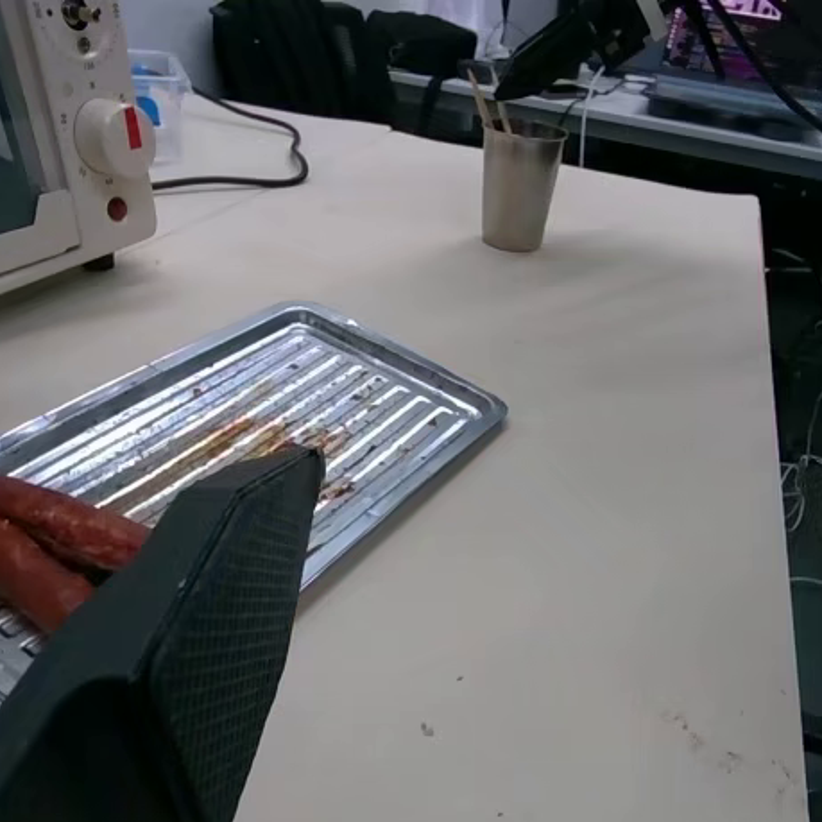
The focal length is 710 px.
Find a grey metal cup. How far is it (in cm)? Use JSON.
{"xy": [520, 162], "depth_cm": 49.5}
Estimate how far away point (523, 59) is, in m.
0.456
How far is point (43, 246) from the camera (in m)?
0.358
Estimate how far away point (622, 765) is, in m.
0.203
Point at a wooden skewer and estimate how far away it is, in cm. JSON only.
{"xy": [480, 102], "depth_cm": 48.6}
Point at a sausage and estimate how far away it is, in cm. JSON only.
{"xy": [6, 559], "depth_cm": 21.4}
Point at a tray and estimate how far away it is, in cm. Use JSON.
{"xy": [301, 375], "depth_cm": 34.2}
